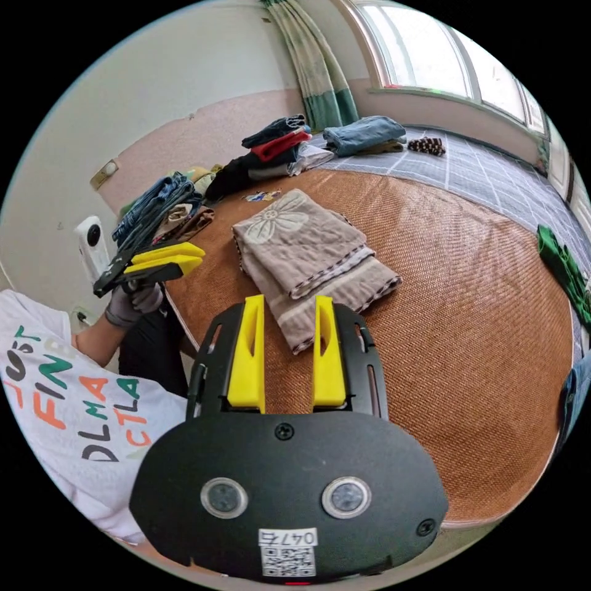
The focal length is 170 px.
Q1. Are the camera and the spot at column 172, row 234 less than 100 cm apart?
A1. yes

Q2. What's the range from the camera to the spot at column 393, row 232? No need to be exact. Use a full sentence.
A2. The range from the camera to the spot at column 393, row 232 is 30 cm.

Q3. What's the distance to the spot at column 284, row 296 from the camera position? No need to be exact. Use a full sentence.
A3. Seen from the camera, the spot at column 284, row 296 lies at a depth of 25 cm.

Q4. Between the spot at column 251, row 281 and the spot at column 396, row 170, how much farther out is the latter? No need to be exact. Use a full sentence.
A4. Relative to the spot at column 251, row 281, the spot at column 396, row 170 is further back by 12 cm.

